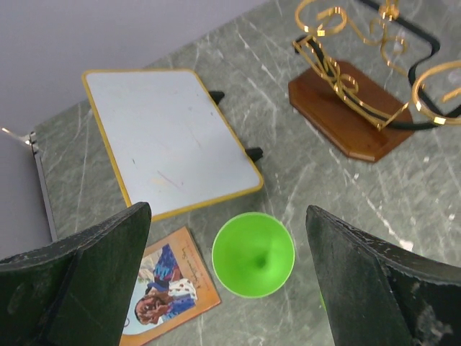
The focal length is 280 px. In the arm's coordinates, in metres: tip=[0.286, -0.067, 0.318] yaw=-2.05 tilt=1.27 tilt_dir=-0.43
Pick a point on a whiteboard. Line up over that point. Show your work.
Whiteboard: pixel (180, 160)
Spot straight below the gripper: (265, 259)
Offset right in the picture ~ -0.119 m
Offset up in the picture ~ 0.143 m
Picture right, in the arm's axes = (cos(yaw), sin(yaw)) = (cos(-2.05), sin(-2.05)) = (-0.461, -0.887)
Picture up, in the arm's axes = (-sin(yaw), cos(yaw)) = (0.887, -0.461)
Move = offset right * picture right + offset up * picture up = -0.119 * (-0.461, -0.887) + 0.143 * (0.887, -0.461) = (0.182, 0.040) m
New position = tip + move = (0.286, -0.067) + (0.182, 0.040) = (0.468, -0.027) m
Length of the move = sqrt(0.182**2 + 0.040**2) = 0.186 m
Lined up to begin with (within 0.02 m)? 0.186 >= 0.02, so no
